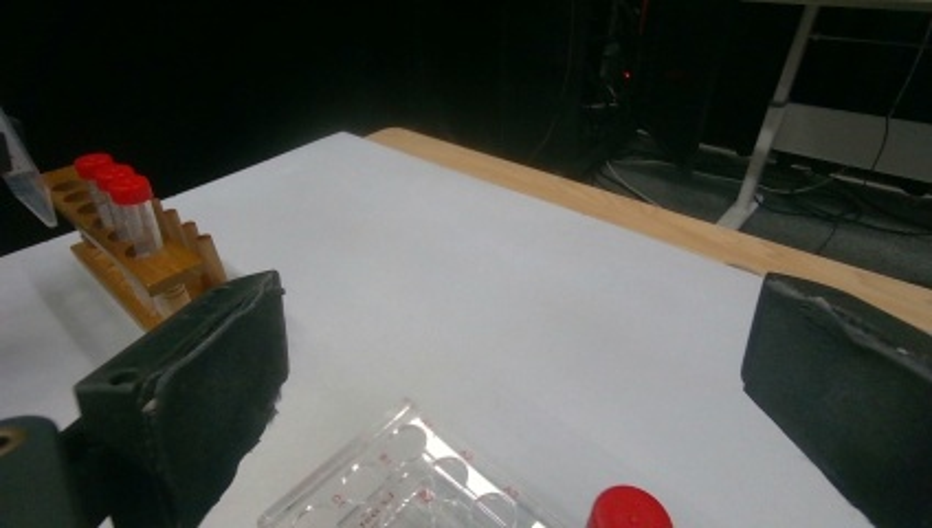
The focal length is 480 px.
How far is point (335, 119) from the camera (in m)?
1.459
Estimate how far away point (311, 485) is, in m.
0.191
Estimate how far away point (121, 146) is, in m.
1.013
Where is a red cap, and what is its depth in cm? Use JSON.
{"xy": [629, 507], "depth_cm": 12.5}
